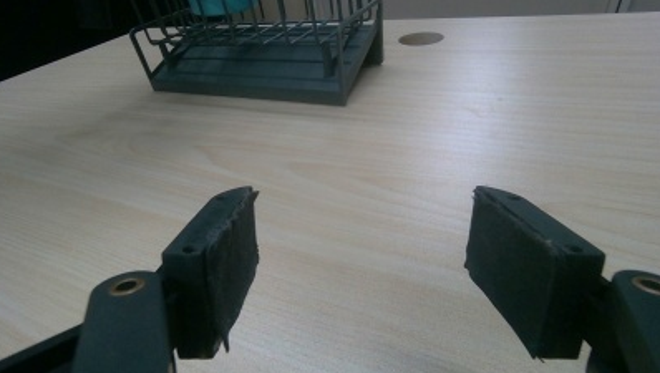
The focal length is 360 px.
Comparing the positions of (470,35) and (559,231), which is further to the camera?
(470,35)

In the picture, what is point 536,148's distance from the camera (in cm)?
22.0

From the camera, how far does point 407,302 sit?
15.0 centimetres

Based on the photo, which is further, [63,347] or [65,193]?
[65,193]

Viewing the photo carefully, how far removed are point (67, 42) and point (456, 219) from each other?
0.88 metres

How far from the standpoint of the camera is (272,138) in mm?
271

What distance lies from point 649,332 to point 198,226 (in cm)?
7.8

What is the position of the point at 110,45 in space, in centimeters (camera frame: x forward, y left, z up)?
(56.8, 35.0, 22.5)

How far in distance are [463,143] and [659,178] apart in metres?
0.10

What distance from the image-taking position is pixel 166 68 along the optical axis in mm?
382

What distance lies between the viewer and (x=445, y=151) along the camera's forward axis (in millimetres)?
229

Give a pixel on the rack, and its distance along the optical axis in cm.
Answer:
(261, 68), 33.8 cm

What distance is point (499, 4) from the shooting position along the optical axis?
1.57m

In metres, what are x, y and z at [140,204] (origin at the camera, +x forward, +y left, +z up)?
(0.228, 0.120, -0.012)

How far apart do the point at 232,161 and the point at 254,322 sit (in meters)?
0.13

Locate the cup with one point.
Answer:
(219, 0)

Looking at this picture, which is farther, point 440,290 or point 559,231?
point 440,290

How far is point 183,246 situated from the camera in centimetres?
6.8

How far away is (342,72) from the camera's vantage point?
28.9 centimetres
